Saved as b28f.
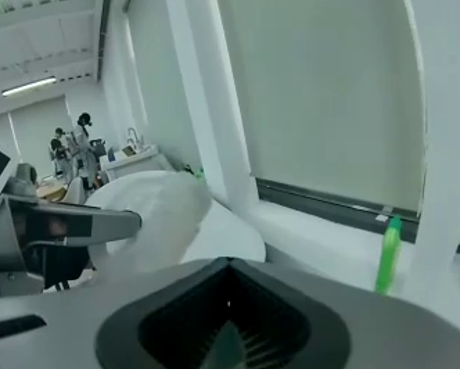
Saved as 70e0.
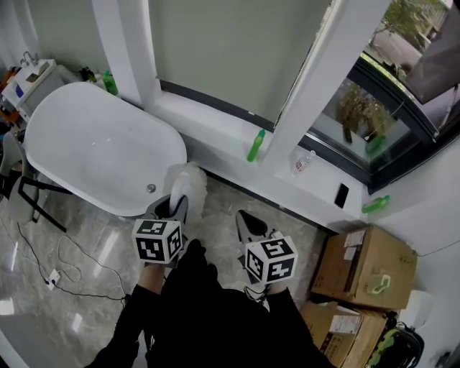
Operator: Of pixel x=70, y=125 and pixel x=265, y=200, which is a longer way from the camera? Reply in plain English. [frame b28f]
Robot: Of pixel x=70, y=125 and pixel x=265, y=200, the more distant from the viewpoint is pixel x=70, y=125.
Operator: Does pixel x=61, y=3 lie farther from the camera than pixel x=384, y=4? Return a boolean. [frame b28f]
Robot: true
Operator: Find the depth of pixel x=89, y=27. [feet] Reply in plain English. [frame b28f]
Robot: Pixel x=89, y=27 has a depth from the camera of 7.9 ft.
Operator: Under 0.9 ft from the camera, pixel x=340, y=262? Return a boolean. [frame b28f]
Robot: false
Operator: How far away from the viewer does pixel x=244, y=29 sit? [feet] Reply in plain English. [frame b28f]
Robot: From where the picture was taken, pixel x=244, y=29 is about 2.4 ft away.
